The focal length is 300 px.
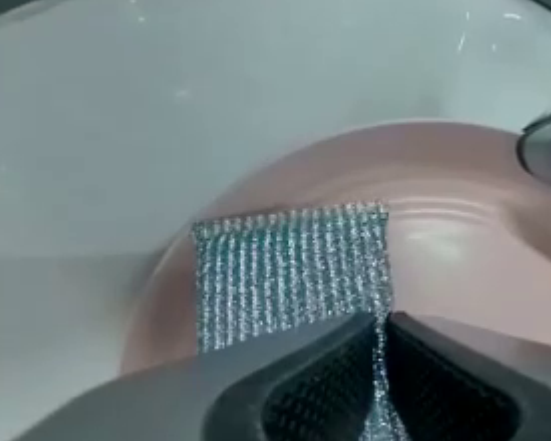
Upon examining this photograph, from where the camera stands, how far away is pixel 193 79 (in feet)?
0.374

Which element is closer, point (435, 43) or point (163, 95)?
point (163, 95)

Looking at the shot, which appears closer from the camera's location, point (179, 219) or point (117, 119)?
point (117, 119)

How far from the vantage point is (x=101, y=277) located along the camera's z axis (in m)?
0.132

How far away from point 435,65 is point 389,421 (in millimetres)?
215

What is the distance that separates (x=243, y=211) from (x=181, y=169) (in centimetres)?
3.3

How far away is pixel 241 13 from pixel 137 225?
0.097m

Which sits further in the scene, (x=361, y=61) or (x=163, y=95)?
(x=361, y=61)

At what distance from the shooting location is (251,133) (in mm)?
140

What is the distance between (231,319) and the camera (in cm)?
13.8

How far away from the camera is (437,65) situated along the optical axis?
0.173m

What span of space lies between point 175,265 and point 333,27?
0.452ft

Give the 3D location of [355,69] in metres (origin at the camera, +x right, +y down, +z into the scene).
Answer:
(0.041, -0.083, 0.149)

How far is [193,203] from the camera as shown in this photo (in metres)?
0.145

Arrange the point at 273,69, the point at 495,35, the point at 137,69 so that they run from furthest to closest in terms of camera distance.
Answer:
the point at 495,35 → the point at 273,69 → the point at 137,69

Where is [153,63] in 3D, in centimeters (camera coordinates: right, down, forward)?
(-4.7, -5.4, 10.3)

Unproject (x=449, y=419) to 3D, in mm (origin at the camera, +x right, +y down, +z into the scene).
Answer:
(47, 63, 74)

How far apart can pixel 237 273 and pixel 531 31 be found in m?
0.260

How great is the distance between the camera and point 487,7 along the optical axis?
15.2 cm

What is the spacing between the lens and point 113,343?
13.4 centimetres

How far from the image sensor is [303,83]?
5.50 inches

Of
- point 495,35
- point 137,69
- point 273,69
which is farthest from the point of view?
point 495,35

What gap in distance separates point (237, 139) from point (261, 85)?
2.7 centimetres
